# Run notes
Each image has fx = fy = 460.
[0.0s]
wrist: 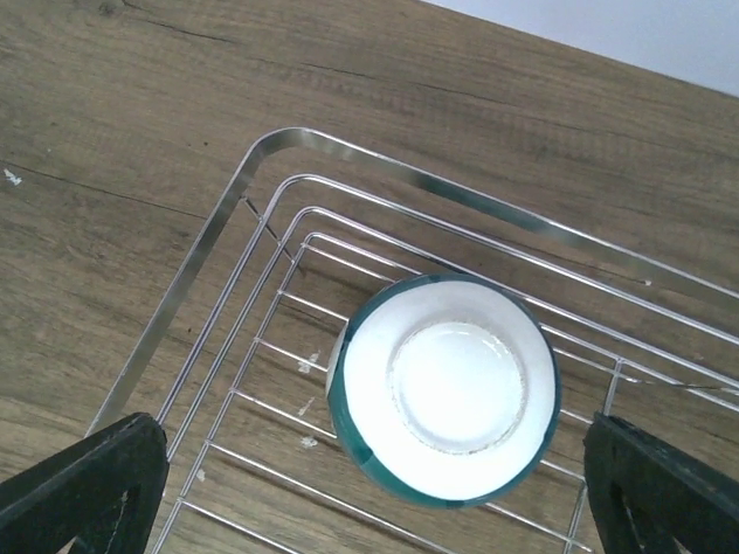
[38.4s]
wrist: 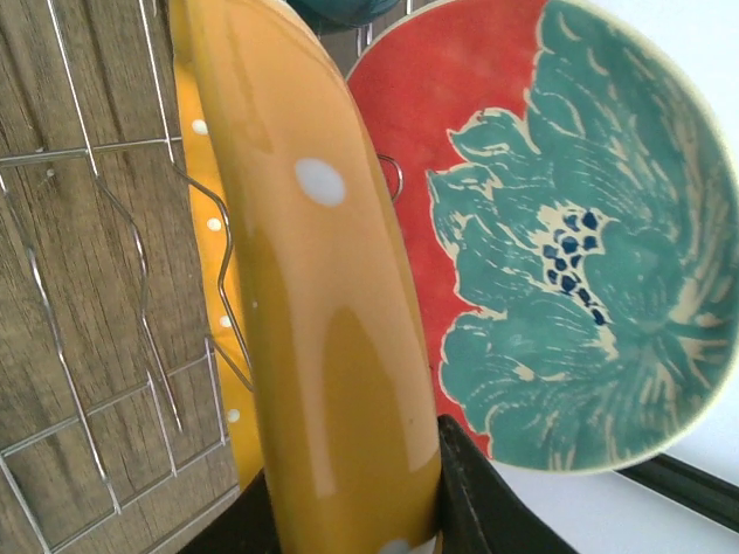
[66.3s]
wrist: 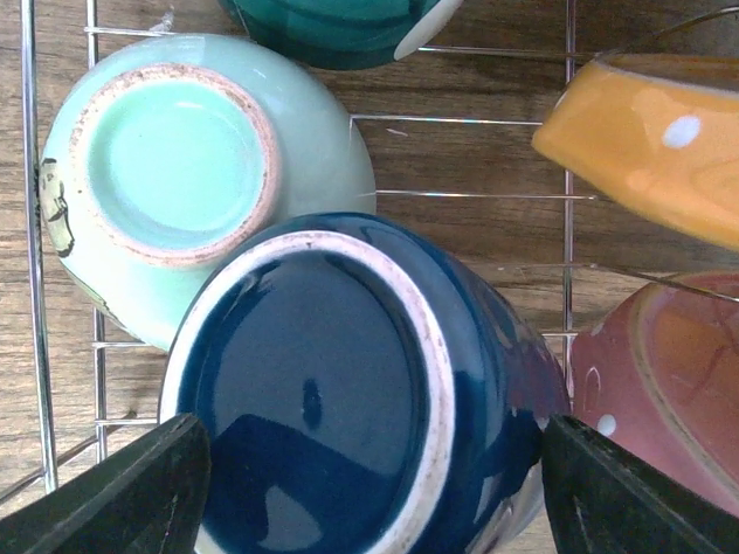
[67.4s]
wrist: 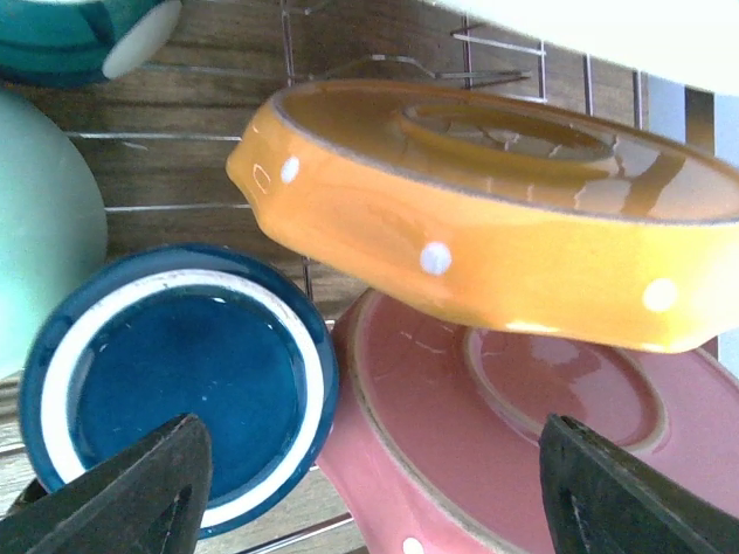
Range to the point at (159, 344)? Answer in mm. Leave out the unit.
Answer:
117
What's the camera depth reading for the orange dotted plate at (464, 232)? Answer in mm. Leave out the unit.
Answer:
97
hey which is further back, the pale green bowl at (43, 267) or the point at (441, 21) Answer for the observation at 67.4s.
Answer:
point at (441, 21)
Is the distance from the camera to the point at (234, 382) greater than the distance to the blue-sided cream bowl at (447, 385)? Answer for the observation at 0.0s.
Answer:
Yes
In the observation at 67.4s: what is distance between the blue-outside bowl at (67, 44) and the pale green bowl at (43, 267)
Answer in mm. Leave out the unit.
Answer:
73
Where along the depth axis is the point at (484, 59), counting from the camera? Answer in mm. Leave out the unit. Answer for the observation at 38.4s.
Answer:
180
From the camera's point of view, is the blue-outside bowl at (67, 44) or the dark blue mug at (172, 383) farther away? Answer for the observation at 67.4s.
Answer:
blue-outside bowl
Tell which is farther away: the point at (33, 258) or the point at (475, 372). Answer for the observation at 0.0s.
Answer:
point at (33, 258)
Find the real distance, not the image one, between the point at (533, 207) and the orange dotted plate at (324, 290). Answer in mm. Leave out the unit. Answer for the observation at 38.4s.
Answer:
154
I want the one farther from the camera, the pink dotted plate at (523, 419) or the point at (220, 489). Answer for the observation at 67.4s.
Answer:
pink dotted plate at (523, 419)
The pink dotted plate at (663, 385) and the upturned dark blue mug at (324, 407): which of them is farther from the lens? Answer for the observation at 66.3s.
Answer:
pink dotted plate
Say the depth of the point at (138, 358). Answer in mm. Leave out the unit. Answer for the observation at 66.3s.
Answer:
200
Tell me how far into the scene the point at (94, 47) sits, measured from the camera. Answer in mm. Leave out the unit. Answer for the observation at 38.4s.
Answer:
184
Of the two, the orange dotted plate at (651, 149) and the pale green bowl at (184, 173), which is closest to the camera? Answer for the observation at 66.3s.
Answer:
orange dotted plate
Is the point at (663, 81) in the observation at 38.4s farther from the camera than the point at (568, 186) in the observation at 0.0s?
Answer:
No
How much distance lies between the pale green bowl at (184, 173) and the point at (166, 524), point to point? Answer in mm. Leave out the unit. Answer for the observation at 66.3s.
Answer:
80
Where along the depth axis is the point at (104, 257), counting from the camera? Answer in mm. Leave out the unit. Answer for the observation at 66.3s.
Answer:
119
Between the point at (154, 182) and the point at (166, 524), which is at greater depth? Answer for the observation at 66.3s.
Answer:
point at (154, 182)
